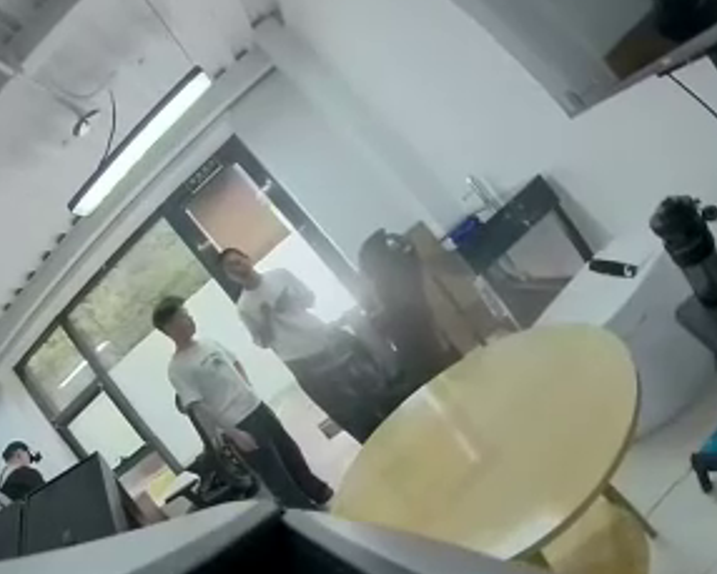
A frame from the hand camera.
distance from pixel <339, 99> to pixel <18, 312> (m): 3.13
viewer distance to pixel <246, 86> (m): 2.49
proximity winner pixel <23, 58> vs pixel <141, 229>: pixel <23, 58>
